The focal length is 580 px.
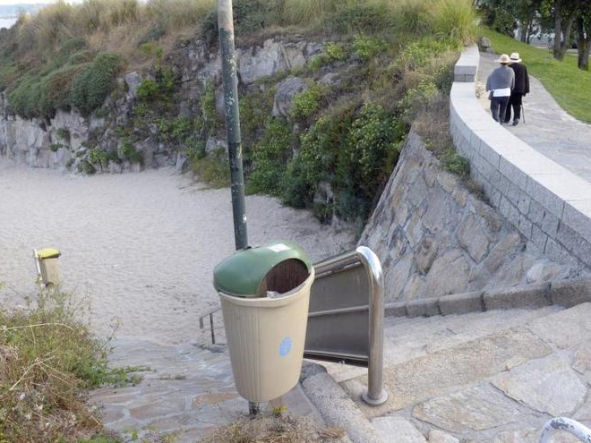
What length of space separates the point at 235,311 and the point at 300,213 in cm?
1135

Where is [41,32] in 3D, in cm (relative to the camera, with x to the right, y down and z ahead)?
(-1179, -879, 2757)

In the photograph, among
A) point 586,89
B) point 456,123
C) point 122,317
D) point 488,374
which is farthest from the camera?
point 586,89

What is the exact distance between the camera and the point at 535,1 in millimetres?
20697

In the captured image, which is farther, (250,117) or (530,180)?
(250,117)

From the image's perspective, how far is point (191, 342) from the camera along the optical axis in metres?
8.89

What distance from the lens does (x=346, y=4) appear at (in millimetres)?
17843

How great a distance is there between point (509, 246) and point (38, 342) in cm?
404

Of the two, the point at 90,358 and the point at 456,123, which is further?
the point at 456,123

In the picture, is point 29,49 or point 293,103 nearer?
point 293,103

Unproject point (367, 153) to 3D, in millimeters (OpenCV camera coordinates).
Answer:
(1313, -1238, 10551)

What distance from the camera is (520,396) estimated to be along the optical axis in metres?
3.28

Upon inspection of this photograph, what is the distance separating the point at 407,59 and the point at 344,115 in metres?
2.45

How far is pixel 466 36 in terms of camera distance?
49.2 ft

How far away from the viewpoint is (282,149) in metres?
16.0

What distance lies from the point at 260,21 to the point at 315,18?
2095 millimetres

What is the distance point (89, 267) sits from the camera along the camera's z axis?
41.7ft

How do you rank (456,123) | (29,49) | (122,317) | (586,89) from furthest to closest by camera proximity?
(29,49)
(586,89)
(122,317)
(456,123)

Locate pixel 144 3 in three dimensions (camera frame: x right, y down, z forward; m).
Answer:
(-6.56, -9.51, 25.63)

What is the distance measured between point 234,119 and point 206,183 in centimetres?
1194

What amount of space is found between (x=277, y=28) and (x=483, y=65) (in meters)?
7.31

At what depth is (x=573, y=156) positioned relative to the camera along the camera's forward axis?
775 centimetres

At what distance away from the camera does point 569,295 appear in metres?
4.18
